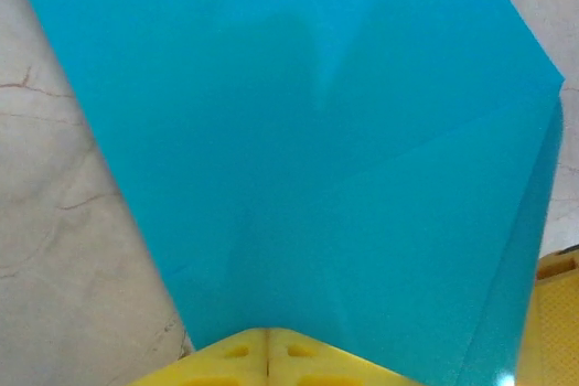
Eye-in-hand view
- end effector lateral offset to the cyan-blue paper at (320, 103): 0.5 inches right
- the cyan-blue paper ahead of fingertips along the gripper's axis: 1.0 inches
- the cyan-blue paper vertical offset from gripper line, end-effector frame: 1.9 inches up
